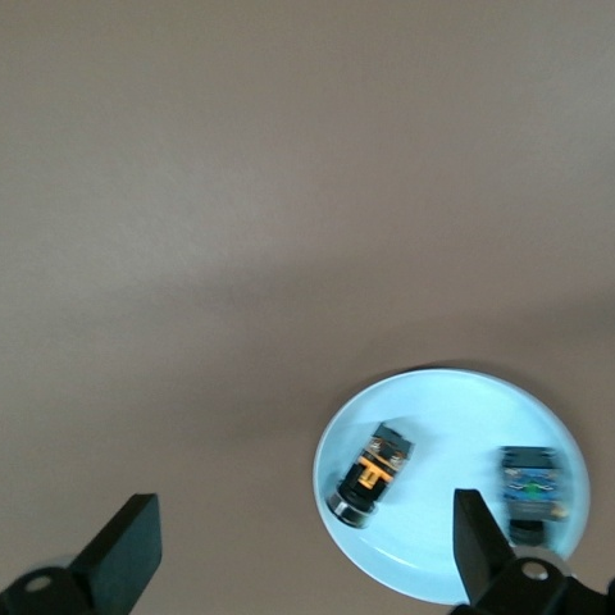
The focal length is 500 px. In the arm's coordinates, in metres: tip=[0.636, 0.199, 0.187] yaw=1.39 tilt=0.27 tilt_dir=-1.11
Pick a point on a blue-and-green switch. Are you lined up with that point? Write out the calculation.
Blue-and-green switch: at (532, 484)
Going straight down, the gripper lands at: (385, 335)
Error right in the image ~ 0.099 m
Error up in the image ~ -0.089 m
Image right, in the arm's axes = (cos(yaw), sin(yaw)) = (cos(1.39), sin(1.39)) = (0.180, 0.984)
Image up, in the arm's axes = (-sin(yaw), cos(yaw)) = (-0.984, 0.180)
Move = error right * image right + error up * image up = 0.099 * (0.180, 0.984) + (-0.089) * (-0.984, 0.180) = (0.105, 0.081) m
New position = tip + move = (0.636, 0.199) + (0.105, 0.081) = (0.741, 0.280) m
Length of the move = sqrt(0.105**2 + 0.081**2) = 0.133 m
Lined up (within 0.02 m)? 0.133 >= 0.02, so no
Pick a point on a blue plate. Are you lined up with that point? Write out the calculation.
Blue plate: at (452, 423)
Going straight down, the gripper lands at: (385, 335)
Error right in the image ~ 0.048 m
Error up in the image ~ -0.061 m
Image right, in the arm's axes = (cos(yaw), sin(yaw)) = (cos(1.39), sin(1.39)) = (0.180, 0.984)
Image up, in the arm's axes = (-sin(yaw), cos(yaw)) = (-0.984, 0.180)
Move = error right * image right + error up * image up = 0.048 * (0.180, 0.984) + (-0.061) * (-0.984, 0.180) = (0.069, 0.036) m
New position = tip + move = (0.636, 0.199) + (0.069, 0.036) = (0.705, 0.235) m
Length of the move = sqrt(0.069**2 + 0.036**2) = 0.078 m
Lined up (within 0.02 m)? 0.078 >= 0.02, so no
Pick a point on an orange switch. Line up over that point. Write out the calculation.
Orange switch: at (369, 475)
Going straight down, the gripper lands at: (385, 335)
Error right in the image ~ -0.006 m
Error up in the image ~ -0.085 m
Image right, in the arm's axes = (cos(yaw), sin(yaw)) = (cos(1.39), sin(1.39)) = (0.180, 0.984)
Image up, in the arm's axes = (-sin(yaw), cos(yaw)) = (-0.984, 0.180)
Move = error right * image right + error up * image up = -0.006 * (0.180, 0.984) + (-0.085) * (-0.984, 0.180) = (0.083, -0.021) m
New position = tip + move = (0.636, 0.199) + (0.083, -0.021) = (0.719, 0.178) m
Length of the move = sqrt(0.083**2 + (-0.021)**2) = 0.086 m
Lined up already (within 0.02 m)? 0.086 >= 0.02, so no
